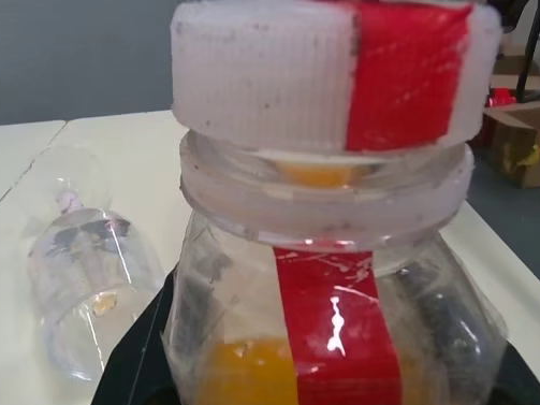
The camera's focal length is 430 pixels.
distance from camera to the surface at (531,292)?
26.6 centimetres

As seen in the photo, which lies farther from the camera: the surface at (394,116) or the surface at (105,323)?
the surface at (105,323)

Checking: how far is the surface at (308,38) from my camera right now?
5.9 centimetres

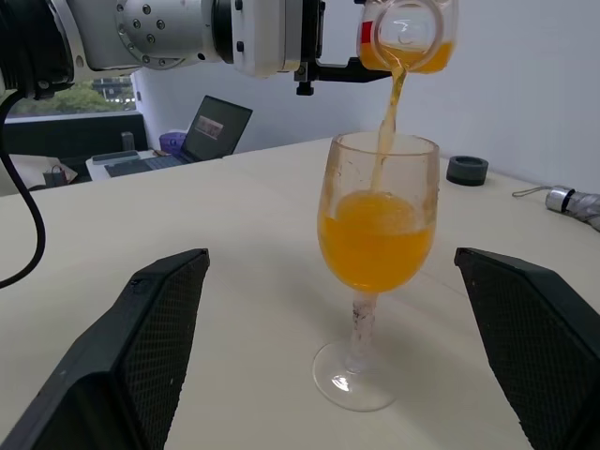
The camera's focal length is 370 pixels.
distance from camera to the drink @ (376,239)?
20.3 centimetres

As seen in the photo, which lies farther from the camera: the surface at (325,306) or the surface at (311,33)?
the surface at (325,306)

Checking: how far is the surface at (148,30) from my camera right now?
25.2 centimetres

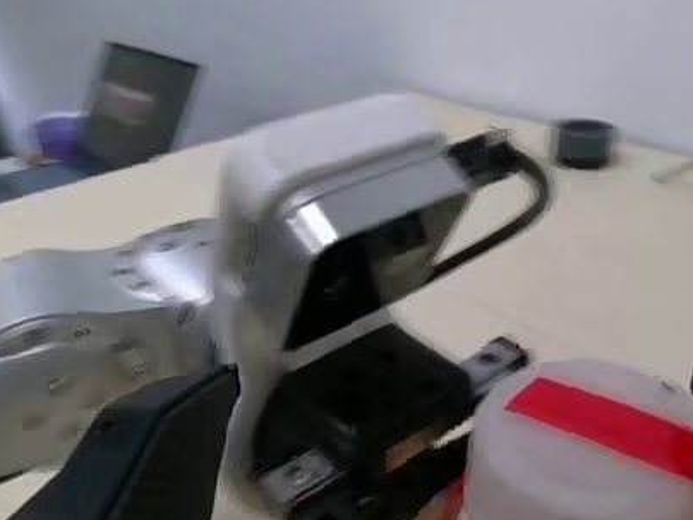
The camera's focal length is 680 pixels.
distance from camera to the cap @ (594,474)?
10.3 centimetres

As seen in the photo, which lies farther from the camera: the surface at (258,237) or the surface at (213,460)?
the surface at (258,237)

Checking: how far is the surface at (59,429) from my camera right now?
20.1 centimetres

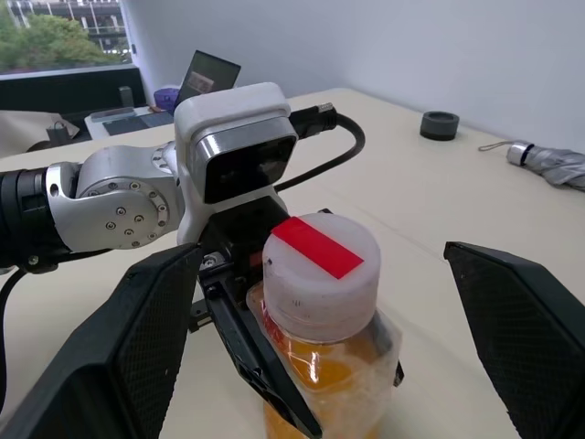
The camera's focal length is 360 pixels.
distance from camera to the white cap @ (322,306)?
11.3 centimetres

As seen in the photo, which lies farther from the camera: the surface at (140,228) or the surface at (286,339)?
the surface at (140,228)

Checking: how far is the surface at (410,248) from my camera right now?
39.0 centimetres

